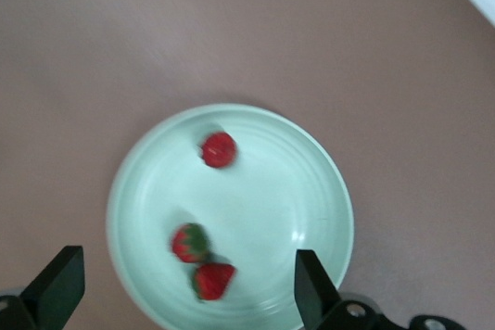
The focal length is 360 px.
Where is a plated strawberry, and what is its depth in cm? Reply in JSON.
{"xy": [219, 147], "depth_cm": 29.1}
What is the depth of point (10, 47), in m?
0.328
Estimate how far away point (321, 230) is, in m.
0.305
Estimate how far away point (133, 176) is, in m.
0.303
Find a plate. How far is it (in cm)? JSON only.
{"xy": [278, 202], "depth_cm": 31.0}
